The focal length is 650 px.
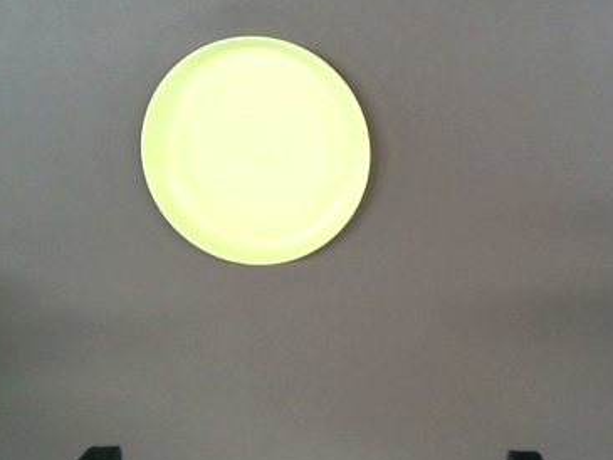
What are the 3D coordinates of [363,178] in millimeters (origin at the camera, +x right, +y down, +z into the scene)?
(47, -42, 528)

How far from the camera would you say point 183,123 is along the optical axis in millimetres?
540

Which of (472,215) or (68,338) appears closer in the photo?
(472,215)

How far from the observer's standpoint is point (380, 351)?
57.2cm

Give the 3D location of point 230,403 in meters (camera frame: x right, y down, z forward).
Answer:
(-0.067, 0.158, 0.599)

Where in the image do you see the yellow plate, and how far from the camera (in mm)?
(256, 151), 542 mm

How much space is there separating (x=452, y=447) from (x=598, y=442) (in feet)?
0.436

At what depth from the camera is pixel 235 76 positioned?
52.8cm

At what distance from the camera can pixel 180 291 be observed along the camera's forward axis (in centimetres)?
57.9

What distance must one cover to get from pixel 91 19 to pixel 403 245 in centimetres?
31.3

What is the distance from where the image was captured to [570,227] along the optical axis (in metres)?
0.529

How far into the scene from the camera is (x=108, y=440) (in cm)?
62.1

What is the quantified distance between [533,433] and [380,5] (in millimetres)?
396

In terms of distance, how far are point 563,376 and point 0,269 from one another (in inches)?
19.87

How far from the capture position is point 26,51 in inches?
21.55

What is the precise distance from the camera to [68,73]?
547 millimetres

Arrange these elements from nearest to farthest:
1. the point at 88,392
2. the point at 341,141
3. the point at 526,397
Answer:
the point at 341,141 → the point at 526,397 → the point at 88,392

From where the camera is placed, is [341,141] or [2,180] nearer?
[341,141]
